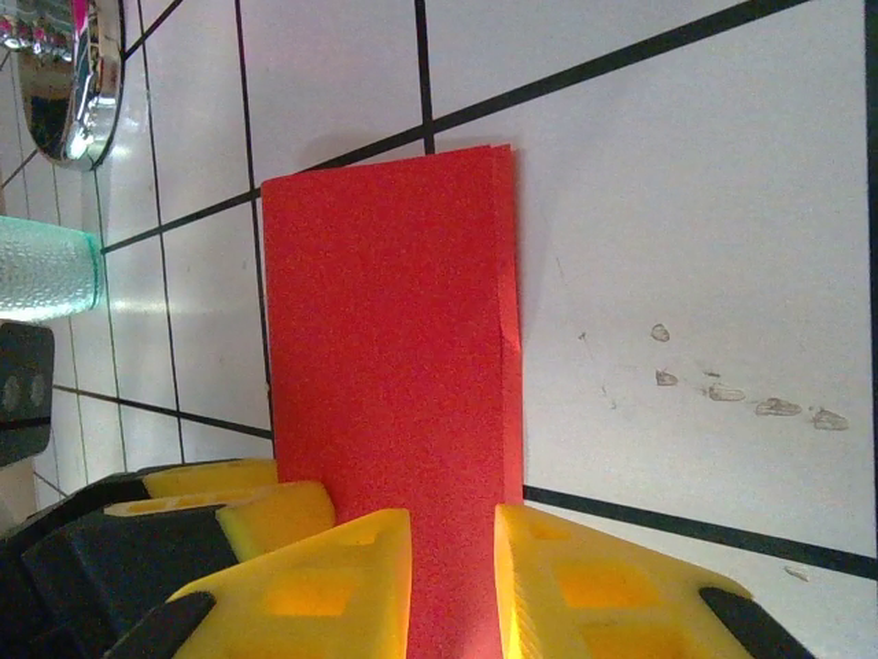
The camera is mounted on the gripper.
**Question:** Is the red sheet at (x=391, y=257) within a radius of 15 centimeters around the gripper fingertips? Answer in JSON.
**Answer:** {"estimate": true}

